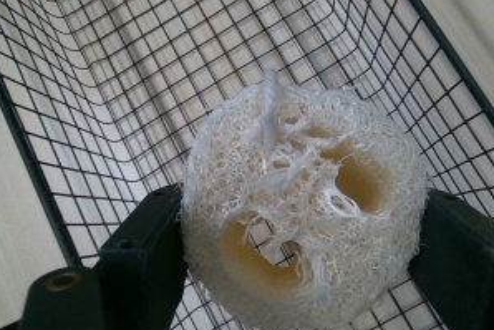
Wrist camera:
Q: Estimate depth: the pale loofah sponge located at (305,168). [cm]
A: approximately 7.4 cm
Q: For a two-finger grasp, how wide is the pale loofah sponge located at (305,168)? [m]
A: approximately 0.055 m
